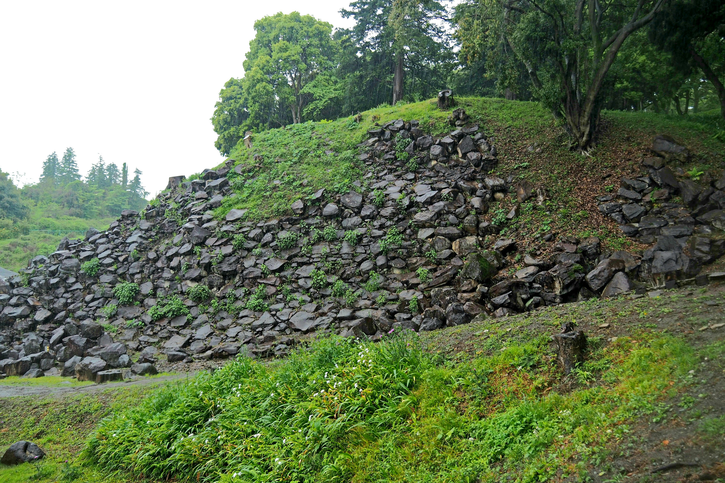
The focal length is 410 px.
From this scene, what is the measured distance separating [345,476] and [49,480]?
4.51 metres

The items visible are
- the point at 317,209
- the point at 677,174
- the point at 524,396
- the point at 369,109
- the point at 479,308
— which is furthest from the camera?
the point at 369,109

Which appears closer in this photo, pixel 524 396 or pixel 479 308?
pixel 524 396

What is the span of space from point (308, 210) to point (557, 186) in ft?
27.8

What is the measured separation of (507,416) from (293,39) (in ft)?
103

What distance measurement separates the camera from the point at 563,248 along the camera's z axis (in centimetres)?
1044

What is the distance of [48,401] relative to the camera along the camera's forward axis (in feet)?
27.3

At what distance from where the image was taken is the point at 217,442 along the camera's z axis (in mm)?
5562

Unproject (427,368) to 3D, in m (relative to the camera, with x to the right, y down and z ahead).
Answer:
(0.88, 1.73, 5.54)

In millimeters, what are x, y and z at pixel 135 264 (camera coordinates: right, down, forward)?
(-9312, 935, 16781)

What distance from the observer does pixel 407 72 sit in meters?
25.8

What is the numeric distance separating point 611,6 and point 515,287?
46.2ft

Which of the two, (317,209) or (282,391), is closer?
(282,391)

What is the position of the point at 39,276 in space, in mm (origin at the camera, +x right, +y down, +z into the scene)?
(-14276, 1533, 18078)

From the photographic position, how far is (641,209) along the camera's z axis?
11.0 m

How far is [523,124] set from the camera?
16.2m

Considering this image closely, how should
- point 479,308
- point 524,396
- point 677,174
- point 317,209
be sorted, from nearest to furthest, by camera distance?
point 524,396 < point 479,308 < point 677,174 < point 317,209

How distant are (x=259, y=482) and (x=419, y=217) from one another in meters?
9.70

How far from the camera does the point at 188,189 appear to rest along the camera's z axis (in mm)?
19750

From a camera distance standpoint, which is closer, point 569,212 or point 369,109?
point 569,212

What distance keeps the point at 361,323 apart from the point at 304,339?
2114mm

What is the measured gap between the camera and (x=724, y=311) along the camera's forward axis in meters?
4.65

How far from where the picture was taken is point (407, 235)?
42.5 feet
